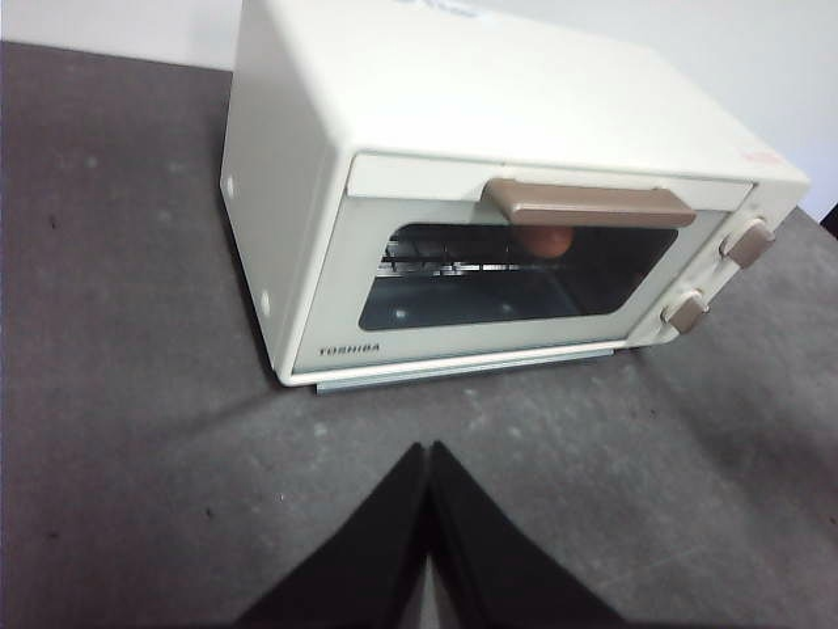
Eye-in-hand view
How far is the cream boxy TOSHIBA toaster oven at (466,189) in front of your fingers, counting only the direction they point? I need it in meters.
Approx. 0.199 meters.
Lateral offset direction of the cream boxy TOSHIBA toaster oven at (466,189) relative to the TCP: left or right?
Right.
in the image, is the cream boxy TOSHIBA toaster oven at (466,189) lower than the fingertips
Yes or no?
No.
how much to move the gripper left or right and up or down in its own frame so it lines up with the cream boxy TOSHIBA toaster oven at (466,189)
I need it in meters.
Right 0.018 meters, up 0.025 meters.
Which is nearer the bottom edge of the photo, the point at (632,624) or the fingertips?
The point at (632,624).
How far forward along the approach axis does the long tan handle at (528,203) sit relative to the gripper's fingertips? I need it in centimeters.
Approx. 19.1 centimeters.
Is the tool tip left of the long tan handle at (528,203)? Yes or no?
Yes.
